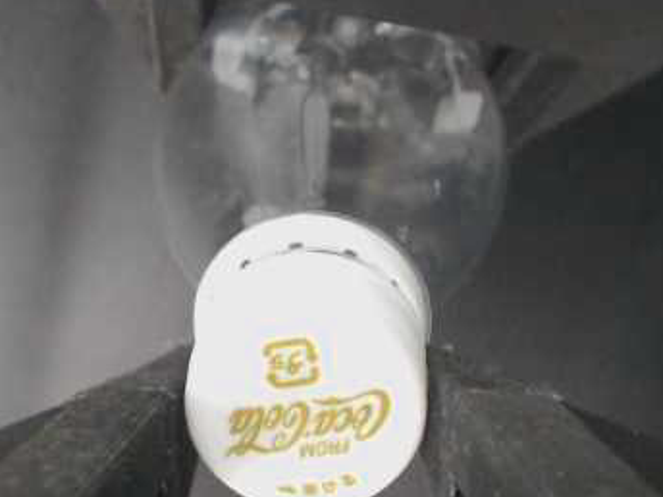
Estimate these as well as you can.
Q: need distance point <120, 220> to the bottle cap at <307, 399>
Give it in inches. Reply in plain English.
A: The distance from point <120, 220> to the bottle cap at <307, 399> is 8.8 inches.
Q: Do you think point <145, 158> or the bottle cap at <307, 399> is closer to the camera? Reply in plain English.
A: Between point <145, 158> and the bottle cap at <307, 399>, the one closer to the camera is the bottle cap at <307, 399>.
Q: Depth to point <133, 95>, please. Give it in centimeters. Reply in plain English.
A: From the lens, point <133, 95> is about 34.3 centimeters away.
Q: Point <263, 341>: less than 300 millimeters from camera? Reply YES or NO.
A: YES
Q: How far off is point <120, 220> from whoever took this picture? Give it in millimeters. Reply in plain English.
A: The estimated depth of point <120, 220> from the camera is 357 millimeters.
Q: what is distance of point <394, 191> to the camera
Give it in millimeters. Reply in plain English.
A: Along the camera's viewing axis, point <394, 191> is 208 millimeters out.
